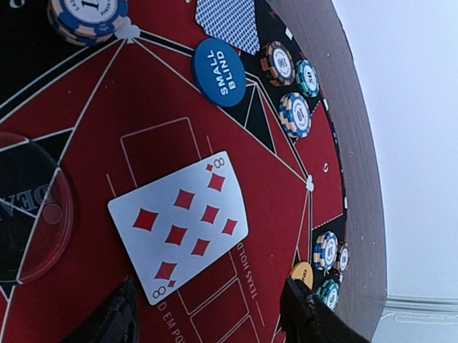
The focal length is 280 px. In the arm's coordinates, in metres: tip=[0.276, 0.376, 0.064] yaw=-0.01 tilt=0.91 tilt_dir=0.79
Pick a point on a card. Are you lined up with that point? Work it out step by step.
Card: at (176, 223)
Spot straight below the gripper: (146, 270)
Gap right in the image ≈ 0.019 m
Gap up in the image ≈ 0.024 m
Image right, in the arm's axes = (cos(yaw), sin(yaw)) = (cos(-0.01), sin(-0.01)) = (1.000, -0.010)
Image up, in the arm's axes = (-sin(yaw), cos(yaw)) = (0.010, 1.000)
Move = gap right · image right + gap up · image up = 0.019 · (1.000, -0.010) + 0.024 · (0.010, 1.000) = (0.019, 0.024) m
Target = tip + move = (0.276, 0.376) + (0.019, 0.024) = (0.295, 0.400) m
Distance to move = √(0.019² + 0.024²) = 0.031 m
Lined up (within 0.02 m)? 0.031 ≥ 0.02, so no
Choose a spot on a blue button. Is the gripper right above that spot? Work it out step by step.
Blue button: at (218, 71)
Spot straight below the gripper: (146, 270)
Gap right in the image ≈ 0.048 m
Gap up in the image ≈ 0.118 m
Image right, in the arm's axes = (cos(yaw), sin(yaw)) = (cos(-0.01), sin(-0.01)) = (1.000, -0.010)
Image up, in the arm's axes = (-sin(yaw), cos(yaw)) = (0.010, 1.000)
Move = gap right · image right + gap up · image up = 0.048 · (1.000, -0.010) + 0.118 · (0.010, 1.000) = (0.049, 0.118) m
Target = tip + move = (0.276, 0.376) + (0.049, 0.118) = (0.325, 0.494) m
Distance to move = √(0.049² + 0.118²) = 0.128 m
Lined up (within 0.02 m)? 0.128 ≥ 0.02, so no
